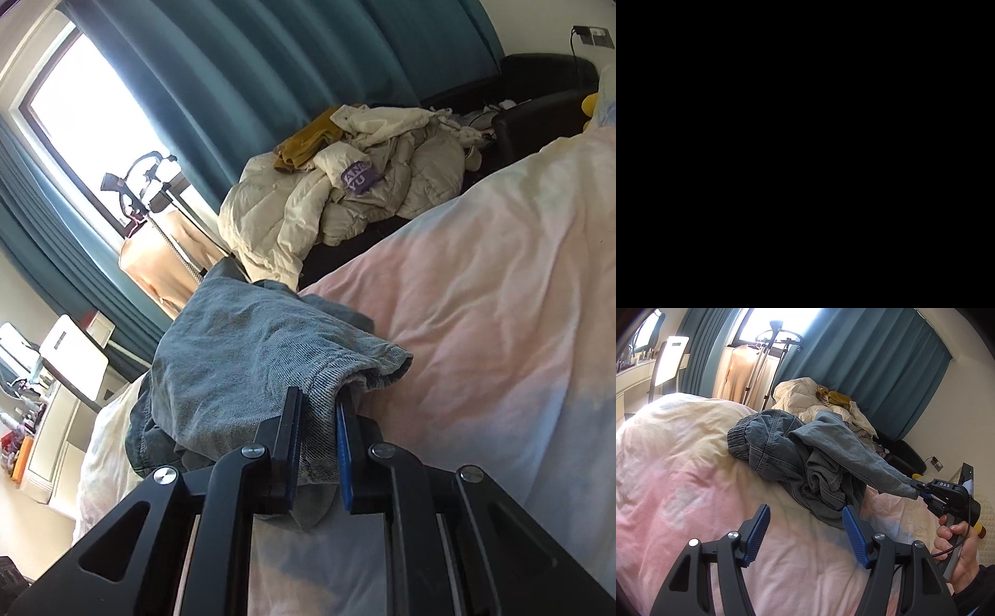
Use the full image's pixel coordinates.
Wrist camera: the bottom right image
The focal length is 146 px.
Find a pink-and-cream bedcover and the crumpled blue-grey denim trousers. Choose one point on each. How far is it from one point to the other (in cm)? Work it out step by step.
Pink-and-cream bedcover: pixel (687, 474), depth ≈ 18.5 cm
Crumpled blue-grey denim trousers: pixel (795, 460), depth ≈ 28.5 cm
Offset in the image plane ≈ 18.3 cm
Depth offset = 28.5 - 18.5 = 10.0 cm
Total distance = √(offset in the image plane² + depth offset²) = √(18.3² + 10.0²) = 20.9 cm
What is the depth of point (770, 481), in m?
0.29
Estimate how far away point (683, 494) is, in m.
0.16
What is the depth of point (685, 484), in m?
0.17
